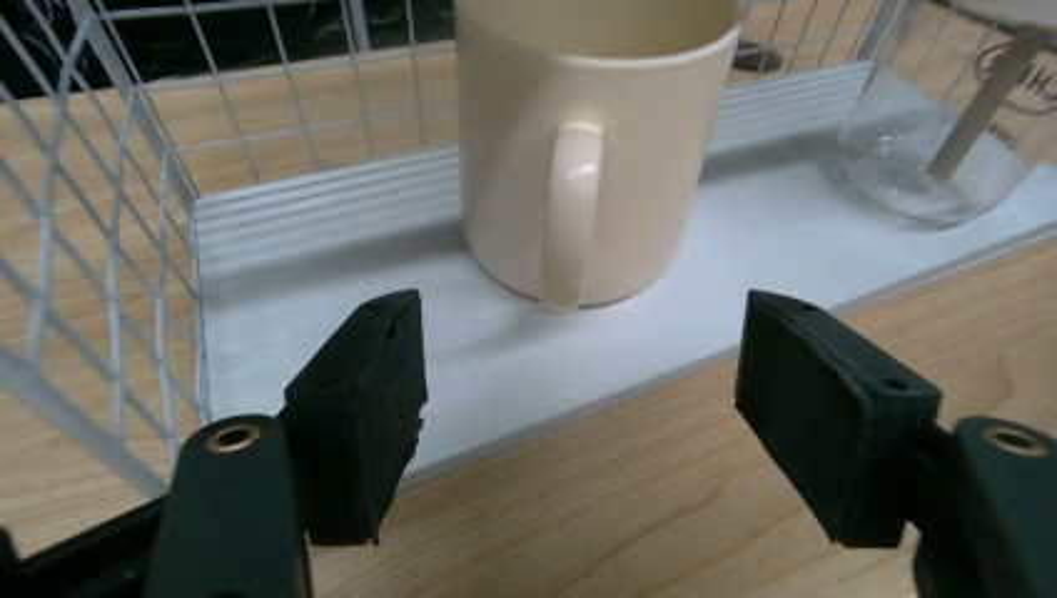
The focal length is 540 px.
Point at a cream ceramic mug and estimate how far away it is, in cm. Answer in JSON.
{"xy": [579, 138], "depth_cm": 13.9}
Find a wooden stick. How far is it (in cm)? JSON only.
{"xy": [985, 103], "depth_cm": 19.1}
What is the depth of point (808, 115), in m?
0.292
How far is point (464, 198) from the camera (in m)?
0.195
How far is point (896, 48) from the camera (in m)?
0.207
